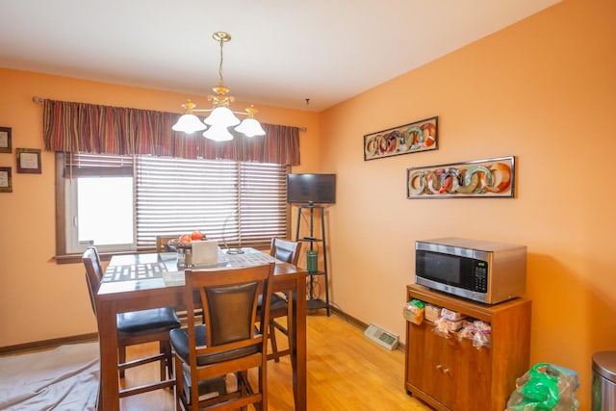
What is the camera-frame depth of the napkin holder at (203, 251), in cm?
218.2
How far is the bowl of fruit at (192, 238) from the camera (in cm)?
221.7
